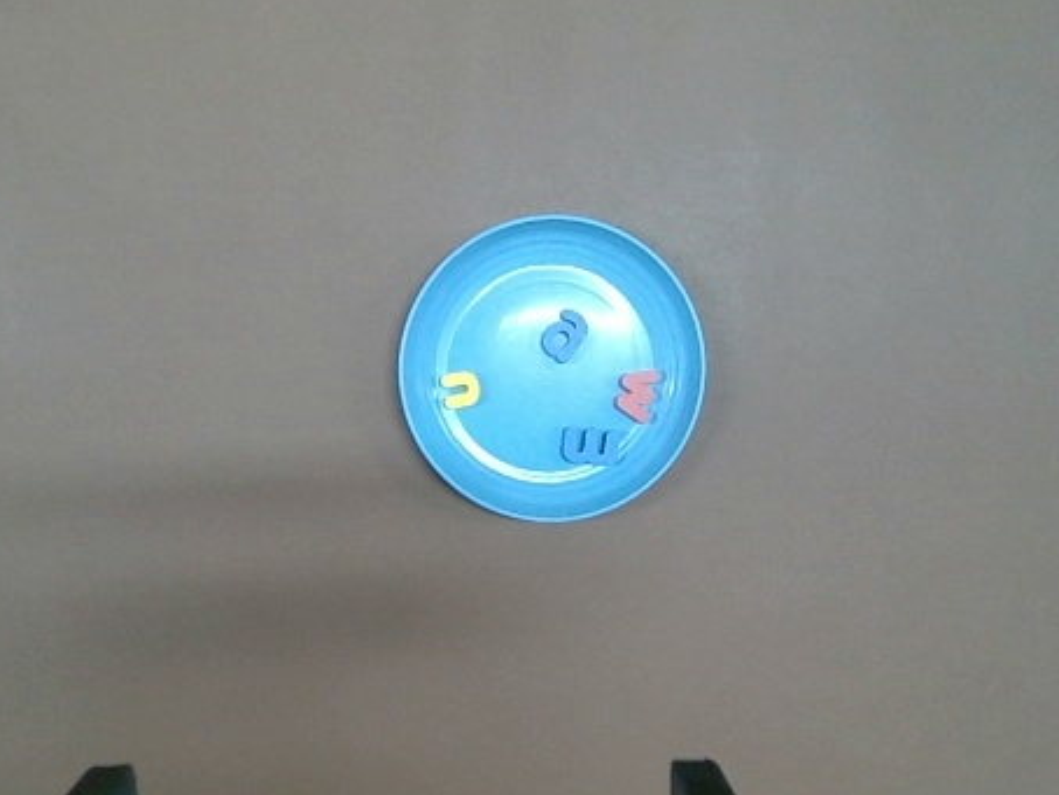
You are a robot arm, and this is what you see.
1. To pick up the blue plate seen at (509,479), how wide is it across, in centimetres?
20.0 centimetres
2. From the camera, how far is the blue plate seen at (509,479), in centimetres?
60.2 centimetres
